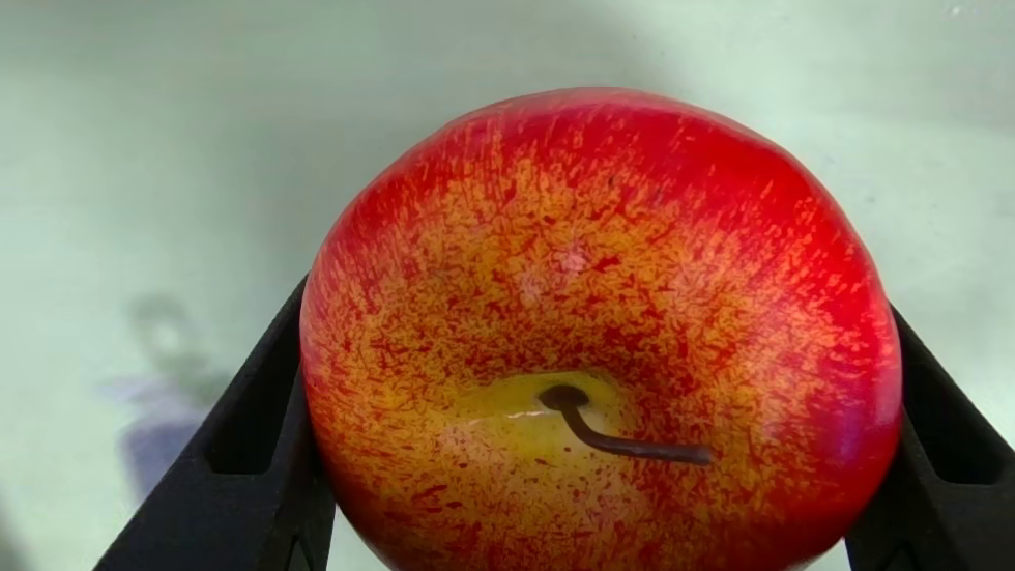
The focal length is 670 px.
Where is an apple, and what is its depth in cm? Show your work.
Position in the image: (600, 332)
Endpoints: (369, 543), (824, 190)
Size in the image = sqrt((824 - 369)**2 + (543 - 190)**2) = 576 px
Physical size ~ 6.6 cm
Distance = focal length * physical size / size in the image = 670 * 6.6 / 576 = 7.7 cm
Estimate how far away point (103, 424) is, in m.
0.191
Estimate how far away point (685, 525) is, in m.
0.072
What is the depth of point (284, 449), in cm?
7.8
